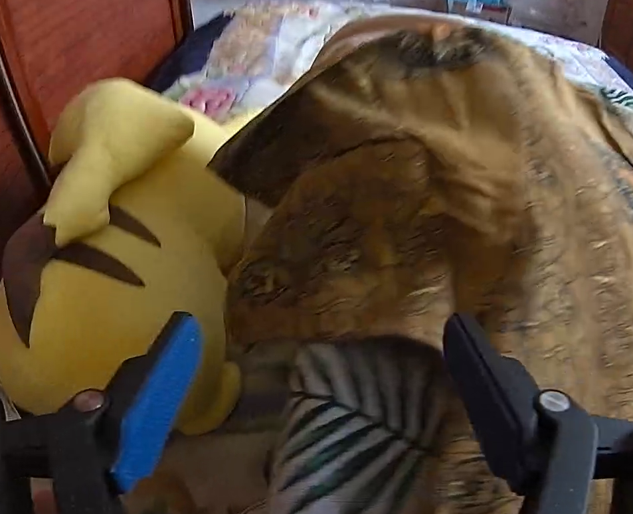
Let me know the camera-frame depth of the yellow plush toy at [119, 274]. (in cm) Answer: 28.1 centimeters
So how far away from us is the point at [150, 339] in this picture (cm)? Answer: 27.6 centimeters
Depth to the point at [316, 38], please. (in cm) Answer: 96.4 centimeters
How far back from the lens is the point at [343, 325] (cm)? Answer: 16.0 centimeters
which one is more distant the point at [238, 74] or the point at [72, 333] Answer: The point at [238, 74]
